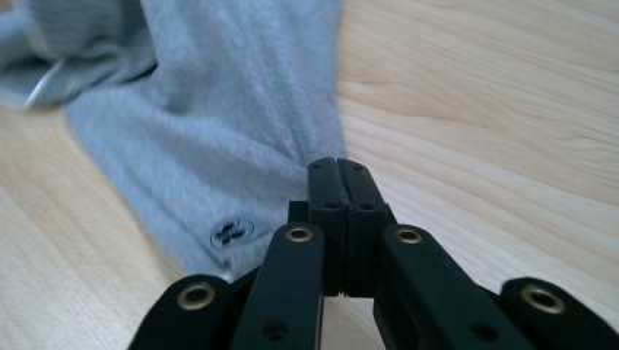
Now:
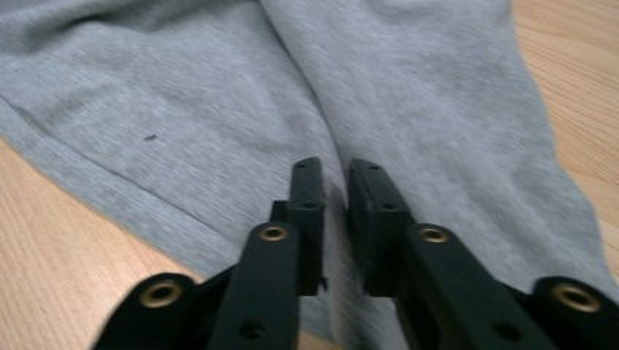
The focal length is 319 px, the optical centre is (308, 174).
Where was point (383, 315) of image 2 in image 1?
hidden
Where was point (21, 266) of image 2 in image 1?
out of view
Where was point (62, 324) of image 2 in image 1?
out of view
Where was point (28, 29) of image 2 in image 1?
out of view
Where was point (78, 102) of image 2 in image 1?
out of view
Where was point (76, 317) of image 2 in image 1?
out of view
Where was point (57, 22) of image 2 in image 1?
out of view
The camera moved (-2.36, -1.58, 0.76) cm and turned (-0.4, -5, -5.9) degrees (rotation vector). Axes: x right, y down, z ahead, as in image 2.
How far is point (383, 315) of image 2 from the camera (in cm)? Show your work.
Match in image 1: hidden, so can't triangulate
Depth: about 9.1 cm
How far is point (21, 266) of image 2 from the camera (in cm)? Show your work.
Match in image 1: out of view, so can't triangulate
Depth: about 12.8 cm
